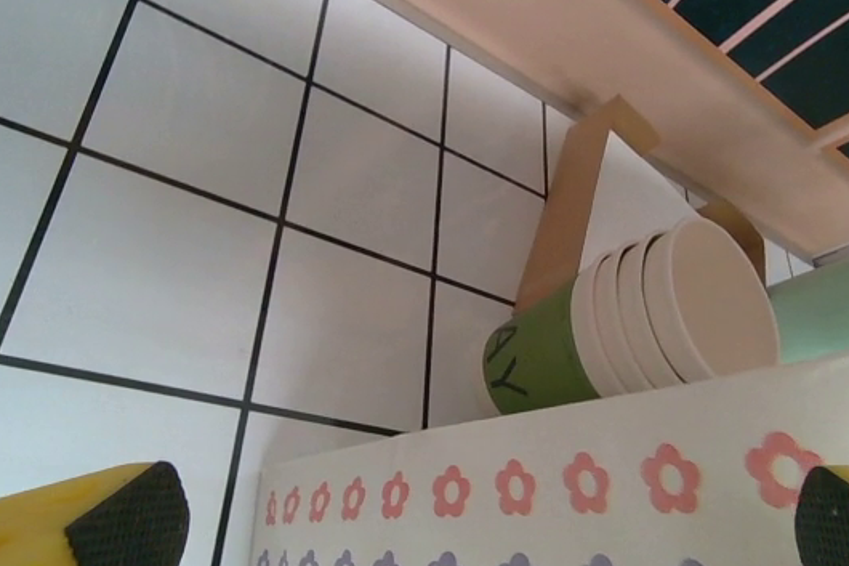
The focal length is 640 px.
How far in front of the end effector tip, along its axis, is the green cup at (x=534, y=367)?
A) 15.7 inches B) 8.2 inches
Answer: B)
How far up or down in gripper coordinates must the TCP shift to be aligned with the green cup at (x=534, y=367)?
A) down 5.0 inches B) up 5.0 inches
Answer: A)
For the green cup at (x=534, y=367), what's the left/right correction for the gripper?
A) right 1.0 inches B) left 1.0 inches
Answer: A)
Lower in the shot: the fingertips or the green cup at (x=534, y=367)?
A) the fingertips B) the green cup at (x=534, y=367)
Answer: A)
